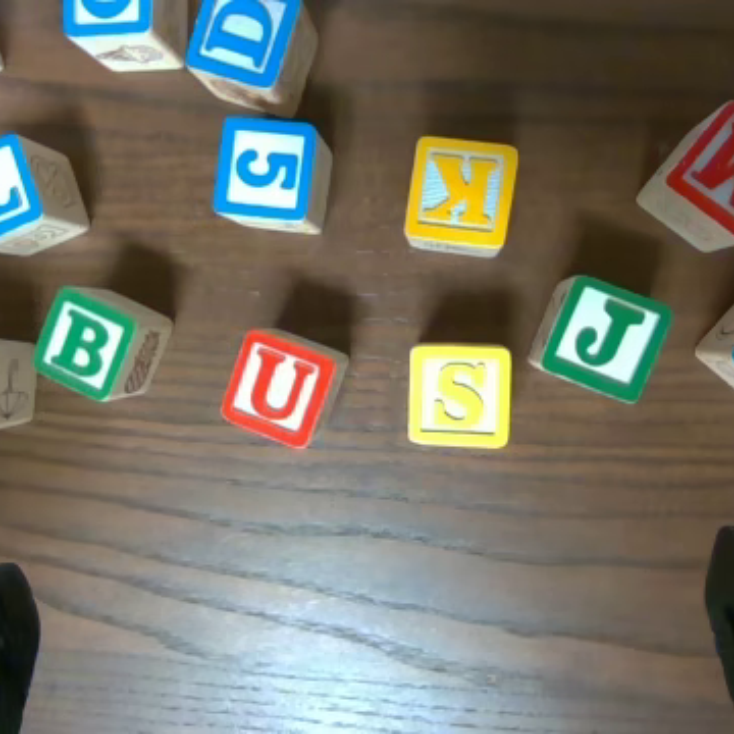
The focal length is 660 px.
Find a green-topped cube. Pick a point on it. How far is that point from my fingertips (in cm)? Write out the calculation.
Where the fingertips would meet: at (348, 607), depth ≈ 9.5 cm
Green-topped cube: at (604, 329), depth ≈ 19.1 cm
Forward = object depth - fingertip depth = 19.1 - 9.5 = 9.6 cm
Right of the fingertips ≈ 7.4 cm
Down from the fingertips ≈ -4.5 cm
Distance = √(forward² + right² + down²) = √(9.6² + 7.4² + (-4.5)²) = 12.9 cm
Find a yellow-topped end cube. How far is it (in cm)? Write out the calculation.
Pixel: (459, 406)
Edges: (459, 345), (459, 445)
Span in pixels = 445 - 345 = 100 px
Physical span ≈ 3.0 cm
Depth = focal length × physical span / span in pixels = 660 × 3.0 / 100 = 19.8 cm
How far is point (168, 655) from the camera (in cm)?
25.0
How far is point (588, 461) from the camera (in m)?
0.224
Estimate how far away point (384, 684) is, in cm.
23.9
